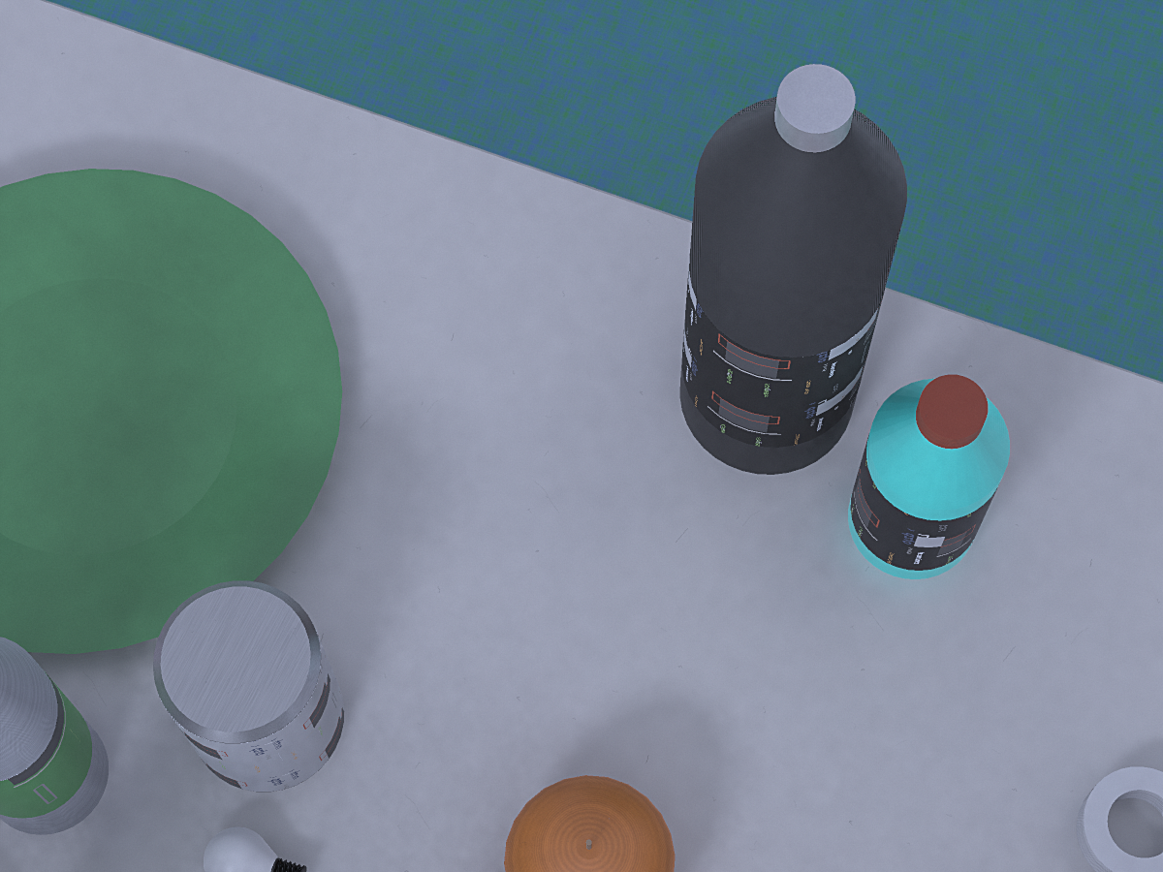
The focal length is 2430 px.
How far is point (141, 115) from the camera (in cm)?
128.5
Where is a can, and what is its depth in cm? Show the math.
Pixel: (249, 685)
Opposite edges: (176, 723), (323, 650)
Size in pixels = √((323 − 176)² + (723 − 650)²) = 164 px
Actual size ≈ 7.1 cm
Depth = focal length × actual size / size in pixels = 2430 × 7.1 / 164 = 105.2 cm
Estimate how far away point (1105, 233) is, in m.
1.95
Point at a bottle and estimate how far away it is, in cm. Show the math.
Pixel: (927, 477)
Opposite edges: (865, 448), (989, 502)
Size in pixels = √((989 − 865)² + (502 − 448)²) = 135 px
Actual size ≈ 6.1 cm
Depth = focal length × actual size / size in pixels = 2430 × 6.1 / 135 = 109.8 cm
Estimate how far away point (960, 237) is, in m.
1.95
